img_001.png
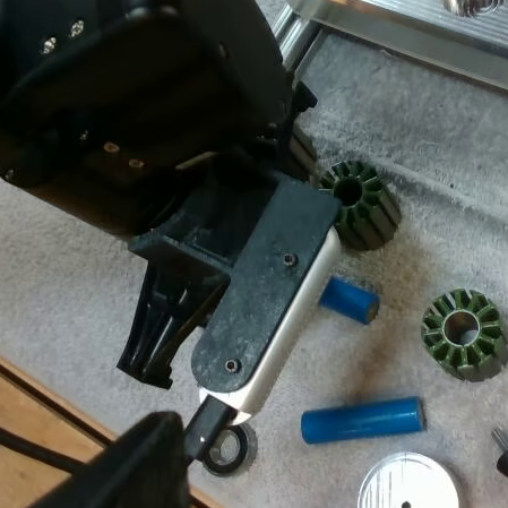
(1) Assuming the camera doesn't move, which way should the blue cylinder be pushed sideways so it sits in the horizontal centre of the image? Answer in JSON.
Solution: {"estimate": "left"}
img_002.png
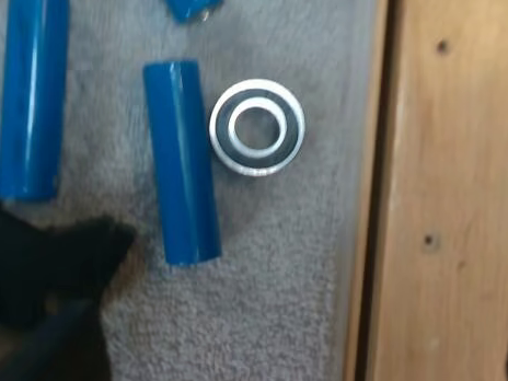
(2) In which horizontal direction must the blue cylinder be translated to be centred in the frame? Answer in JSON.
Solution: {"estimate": "right"}
